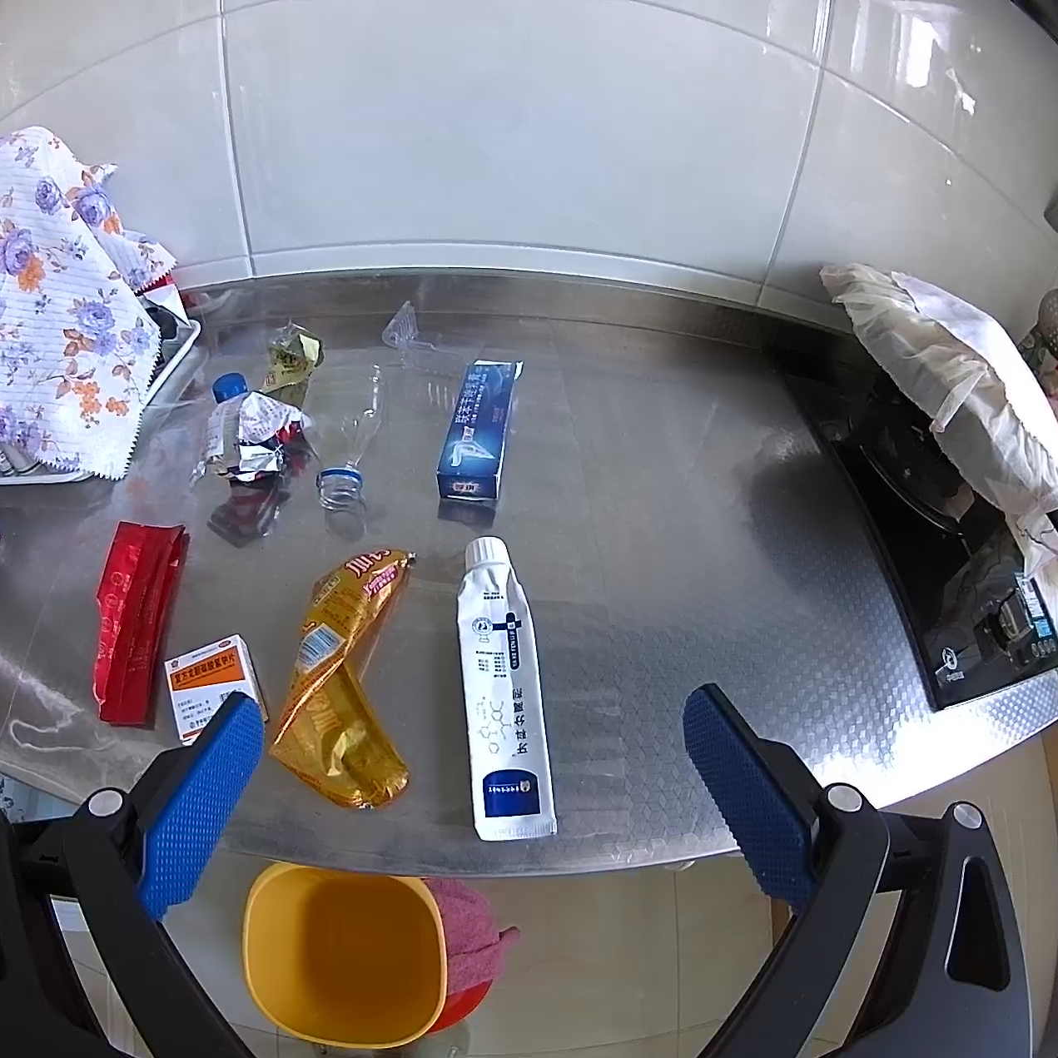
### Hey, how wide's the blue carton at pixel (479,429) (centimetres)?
Edge to edge, the blue carton at pixel (479,429) spans 4.0 cm.

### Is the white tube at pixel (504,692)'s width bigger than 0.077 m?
No.

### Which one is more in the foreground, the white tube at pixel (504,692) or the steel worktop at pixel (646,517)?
Between the white tube at pixel (504,692) and the steel worktop at pixel (646,517), the lens is nearest to the white tube.

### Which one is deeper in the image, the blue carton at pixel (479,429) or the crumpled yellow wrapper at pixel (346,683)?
Of the crumpled yellow wrapper at pixel (346,683) and the blue carton at pixel (479,429), the more distant from the viewpoint is the blue carton.

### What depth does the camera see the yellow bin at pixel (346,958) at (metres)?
Relative to the camera, the yellow bin at pixel (346,958) sits at a depth of 0.505 m.

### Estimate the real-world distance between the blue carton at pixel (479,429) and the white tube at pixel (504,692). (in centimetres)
The real-world distance between the blue carton at pixel (479,429) and the white tube at pixel (504,692) is approximately 18.3 cm.

